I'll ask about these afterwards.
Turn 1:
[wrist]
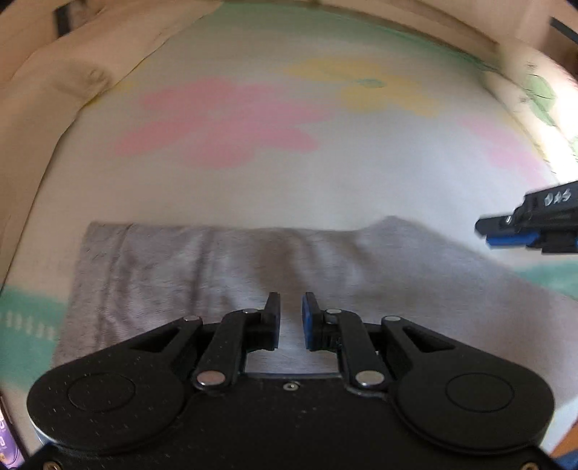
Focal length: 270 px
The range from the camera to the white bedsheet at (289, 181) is 32 centimeters.
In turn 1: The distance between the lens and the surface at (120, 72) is 36 centimeters.
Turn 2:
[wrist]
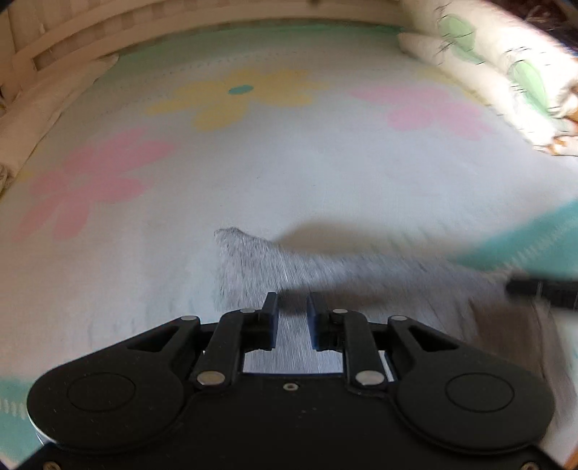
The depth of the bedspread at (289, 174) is 29 centimeters.
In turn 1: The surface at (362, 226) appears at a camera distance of 30 centimeters.
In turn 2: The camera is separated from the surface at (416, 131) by 36 centimeters.
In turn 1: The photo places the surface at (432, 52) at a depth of 79 centimeters.
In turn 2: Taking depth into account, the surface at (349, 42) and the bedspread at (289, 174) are 72 centimeters apart.
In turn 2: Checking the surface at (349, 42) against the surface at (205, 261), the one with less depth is the surface at (205, 261).
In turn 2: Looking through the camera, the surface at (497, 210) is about 27 centimeters away.
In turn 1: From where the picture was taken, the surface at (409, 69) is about 63 centimeters away.
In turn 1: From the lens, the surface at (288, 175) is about 33 centimeters away.
